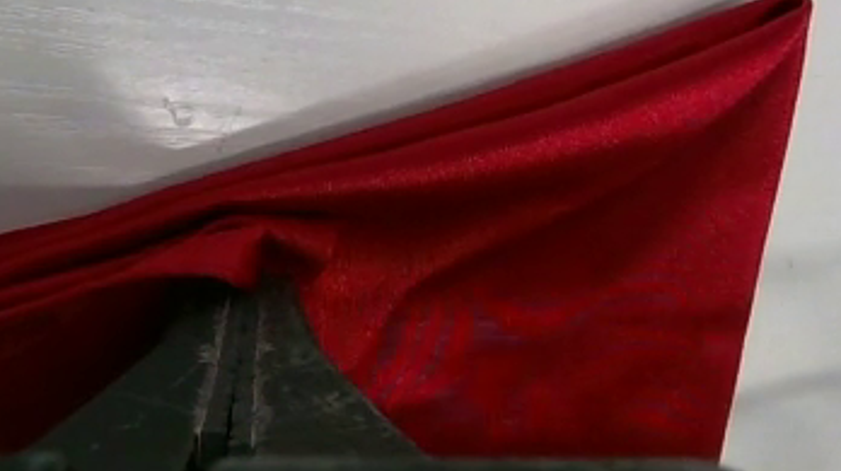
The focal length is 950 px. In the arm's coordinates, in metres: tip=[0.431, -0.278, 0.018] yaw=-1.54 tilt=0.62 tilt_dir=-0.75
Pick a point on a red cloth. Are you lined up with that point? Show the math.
Red cloth: pixel (525, 257)
Spot straight below the gripper: (235, 271)
Gap right in the picture ~ 0.058 m
Gap up in the picture ~ -0.012 m
Picture right, in the arm's axes = (cos(yaw), sin(yaw)) = (cos(-1.54), sin(-1.54)) = (0.031, -1.000)
Picture up, in the arm's axes = (-sin(yaw), cos(yaw)) = (1.000, 0.031)
Move = gap right * picture right + gap up * picture up = 0.058 * (0.031, -1.000) + (-0.012) * (1.000, 0.031) = (-0.010, -0.058) m
New position = tip + move = (0.431, -0.278) + (-0.010, -0.058) = (0.421, -0.336) m
Length of the move = sqrt((-0.010)**2 + (-0.058)**2) = 0.059 m
Lined up (within 0.02 m)? 0.059 >= 0.02, so no
